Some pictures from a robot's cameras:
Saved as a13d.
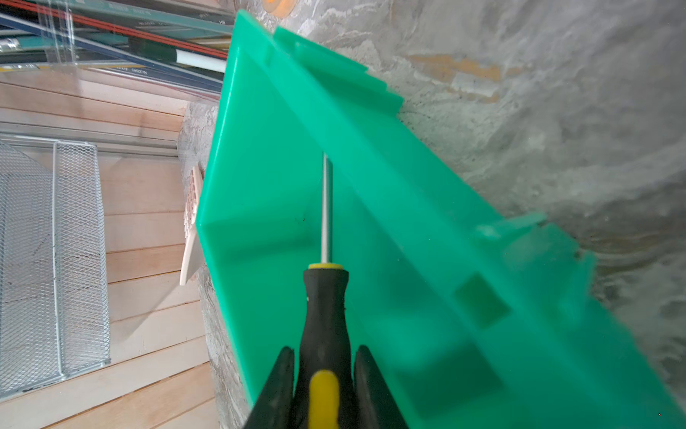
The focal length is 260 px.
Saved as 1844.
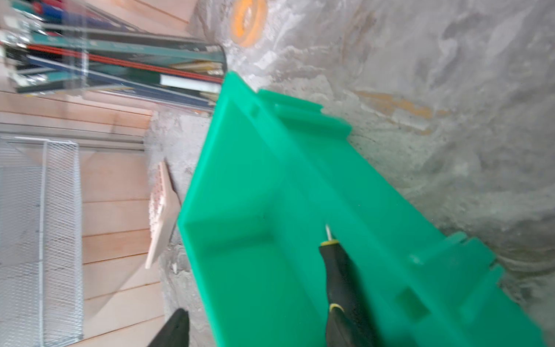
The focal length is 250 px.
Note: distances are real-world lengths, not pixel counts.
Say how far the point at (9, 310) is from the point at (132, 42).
45.2 cm
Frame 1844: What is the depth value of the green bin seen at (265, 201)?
21.4 cm
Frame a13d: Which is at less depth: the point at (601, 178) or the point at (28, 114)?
the point at (601, 178)
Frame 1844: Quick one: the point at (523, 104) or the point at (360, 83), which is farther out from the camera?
the point at (360, 83)
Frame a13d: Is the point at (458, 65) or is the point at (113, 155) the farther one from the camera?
the point at (113, 155)
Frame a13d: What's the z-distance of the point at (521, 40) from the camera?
10.2 cm
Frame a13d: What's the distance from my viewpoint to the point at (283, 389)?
6.8 cm
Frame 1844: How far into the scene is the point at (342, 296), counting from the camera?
14.5 cm
